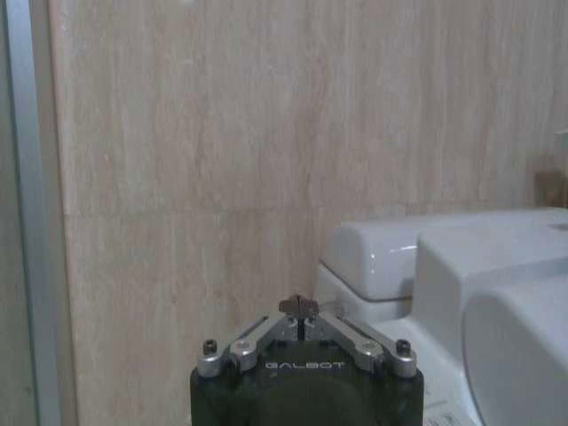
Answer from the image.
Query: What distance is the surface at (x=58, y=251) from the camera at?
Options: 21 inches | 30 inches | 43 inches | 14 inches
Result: 14 inches
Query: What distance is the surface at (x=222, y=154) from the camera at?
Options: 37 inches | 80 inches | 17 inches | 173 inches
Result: 17 inches
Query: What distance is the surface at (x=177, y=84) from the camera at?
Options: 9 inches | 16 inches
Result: 16 inches
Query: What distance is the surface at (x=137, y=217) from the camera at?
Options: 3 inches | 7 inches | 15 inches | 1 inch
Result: 15 inches
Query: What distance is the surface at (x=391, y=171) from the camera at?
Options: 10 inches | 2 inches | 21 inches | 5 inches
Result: 21 inches
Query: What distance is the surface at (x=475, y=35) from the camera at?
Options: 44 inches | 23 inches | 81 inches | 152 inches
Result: 23 inches
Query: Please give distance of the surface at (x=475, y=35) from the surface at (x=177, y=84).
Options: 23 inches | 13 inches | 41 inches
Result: 23 inches
